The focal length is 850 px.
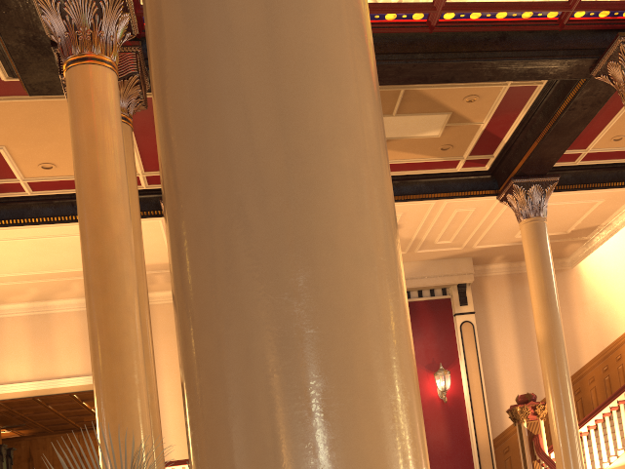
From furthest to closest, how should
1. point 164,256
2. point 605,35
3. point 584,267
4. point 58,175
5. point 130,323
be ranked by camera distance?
point 584,267
point 164,256
point 58,175
point 605,35
point 130,323

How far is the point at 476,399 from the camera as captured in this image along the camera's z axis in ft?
48.9

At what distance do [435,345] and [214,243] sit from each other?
1442 centimetres

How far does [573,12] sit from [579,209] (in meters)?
6.12

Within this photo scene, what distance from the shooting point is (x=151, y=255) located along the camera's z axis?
13.6 metres

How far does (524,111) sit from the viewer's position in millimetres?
9856

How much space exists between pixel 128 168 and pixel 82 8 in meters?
1.23

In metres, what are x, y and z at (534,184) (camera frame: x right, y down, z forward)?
(2.82, -0.65, 10.91)

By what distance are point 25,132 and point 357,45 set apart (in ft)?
27.9

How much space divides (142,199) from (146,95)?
125 inches

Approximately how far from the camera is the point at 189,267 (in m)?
1.23

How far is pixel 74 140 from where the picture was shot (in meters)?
6.44

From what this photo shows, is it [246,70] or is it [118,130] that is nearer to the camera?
[246,70]

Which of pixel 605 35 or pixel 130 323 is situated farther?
pixel 605 35

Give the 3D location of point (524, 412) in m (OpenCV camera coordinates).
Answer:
(2.91, 2.39, 11.20)

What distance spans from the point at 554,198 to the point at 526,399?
3341 mm

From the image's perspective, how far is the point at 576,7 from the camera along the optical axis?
26.0ft

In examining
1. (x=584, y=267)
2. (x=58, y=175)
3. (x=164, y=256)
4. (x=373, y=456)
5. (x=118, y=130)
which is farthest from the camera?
(x=584, y=267)

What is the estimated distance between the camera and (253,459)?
1098 mm

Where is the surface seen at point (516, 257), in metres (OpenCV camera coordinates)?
(3.81, 0.40, 15.86)

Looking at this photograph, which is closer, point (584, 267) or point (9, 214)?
point (9, 214)

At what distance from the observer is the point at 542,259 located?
1070 centimetres

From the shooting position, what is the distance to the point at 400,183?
11316 mm
